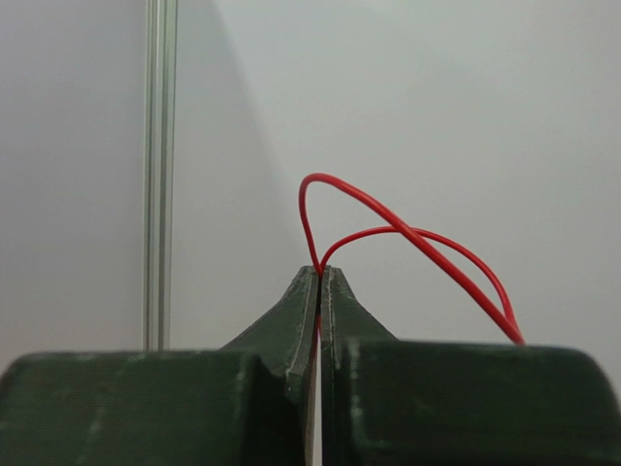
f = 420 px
Point <302, 176> — depth, in inches?
18.1 inches.
what depth is point <604, 365> at
In inches, please.
Looks like 11.1 inches.
Work out how far point <487, 158> is from the camera's viewpoint. In inches, please.
12.9 inches, roughly.
How much further from the camera does point <395, 311> appear to be than point <597, 313>, in inches?
Roughly 4.2 inches farther from the camera.
